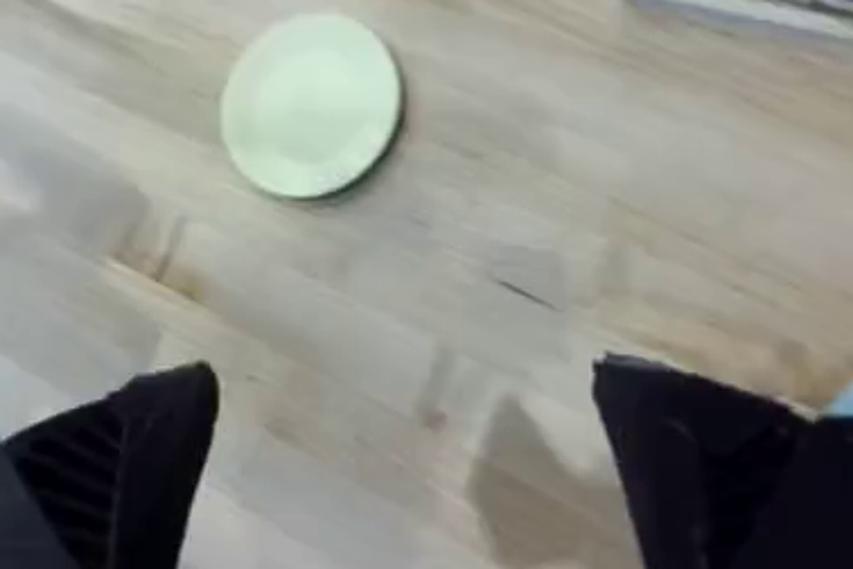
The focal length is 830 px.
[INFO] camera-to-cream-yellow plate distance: 19.6 in.
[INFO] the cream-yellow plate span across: 4.5 in.
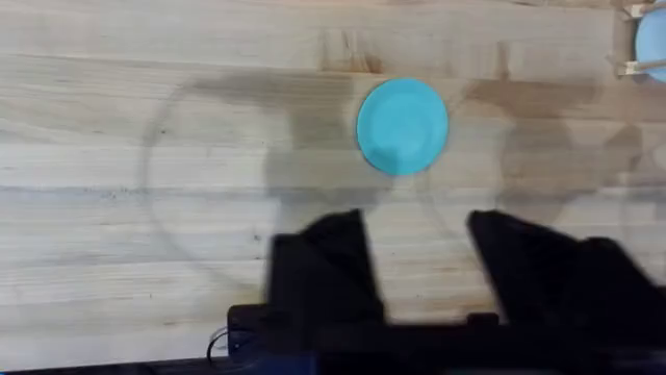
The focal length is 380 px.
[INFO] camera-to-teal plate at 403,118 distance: 18.1 in.
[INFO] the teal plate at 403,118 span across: 4.5 in.
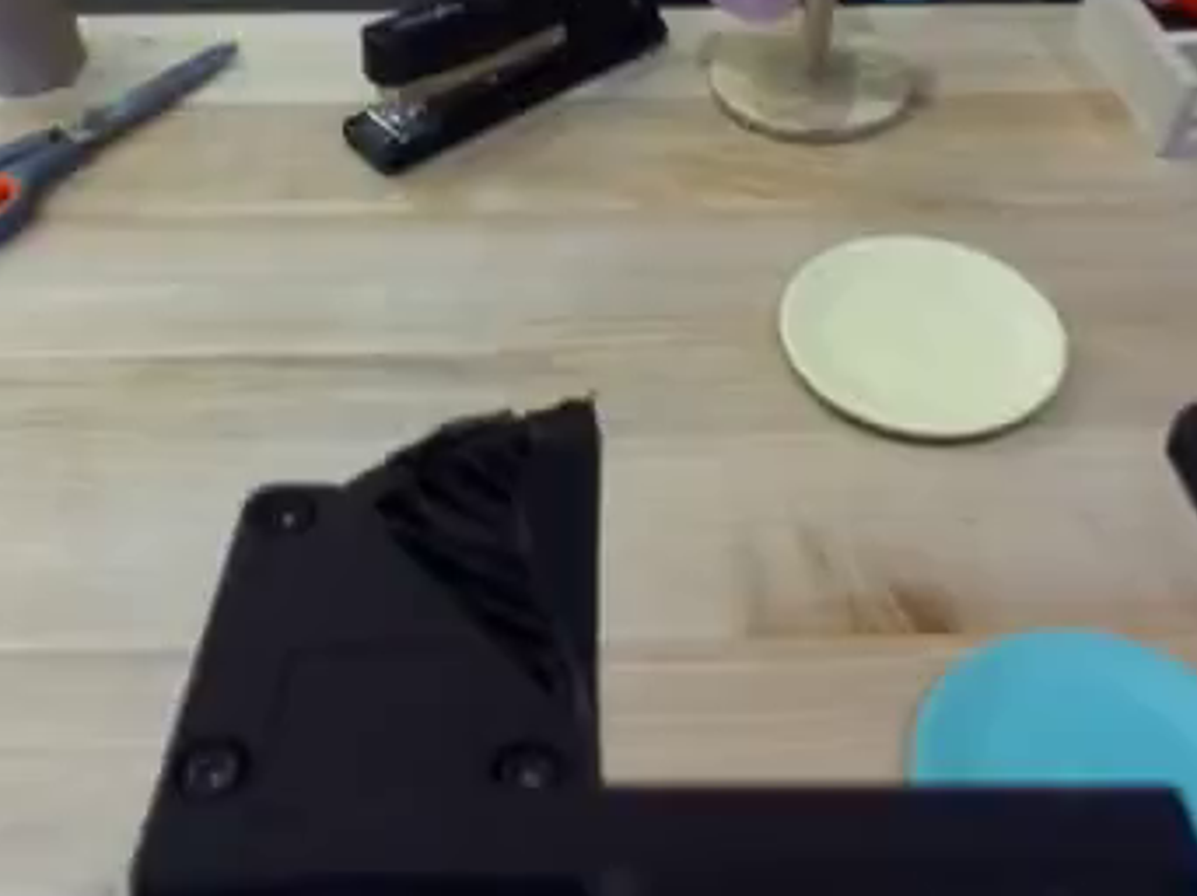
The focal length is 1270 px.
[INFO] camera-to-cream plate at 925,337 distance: 20.7 in.
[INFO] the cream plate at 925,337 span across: 4.5 in.
